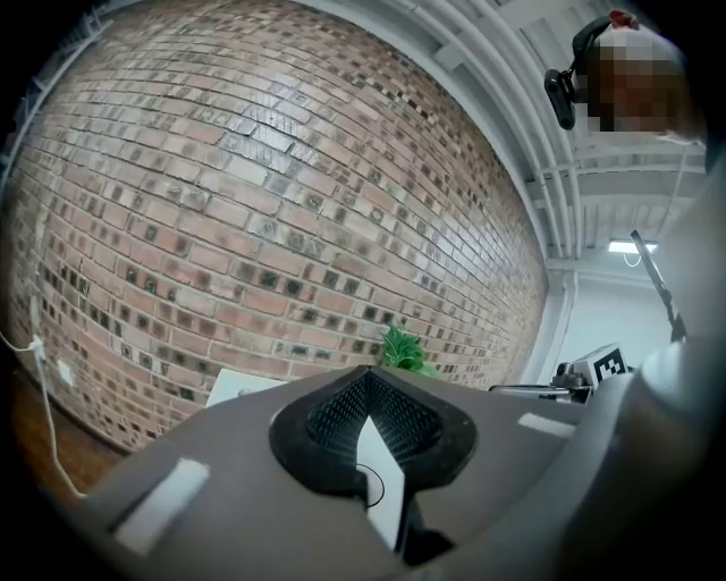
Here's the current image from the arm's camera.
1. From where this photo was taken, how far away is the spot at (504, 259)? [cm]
Somewhere near 100 centimetres.
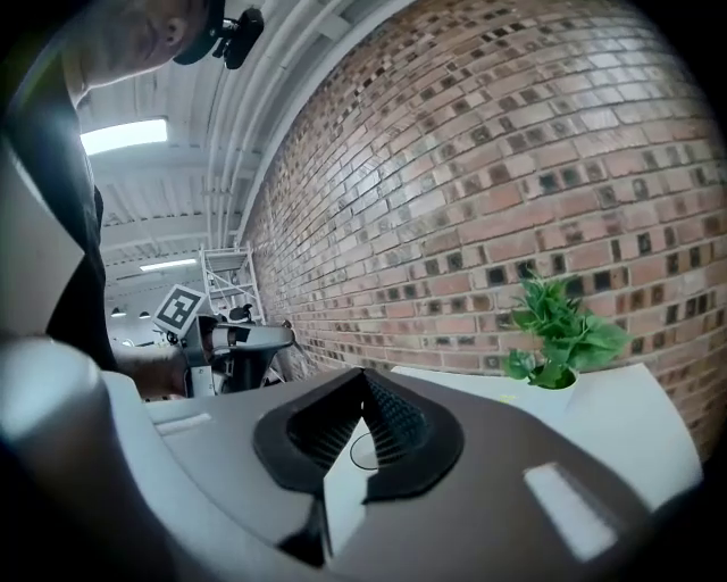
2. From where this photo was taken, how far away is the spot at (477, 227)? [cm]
Somewhere near 38 centimetres.
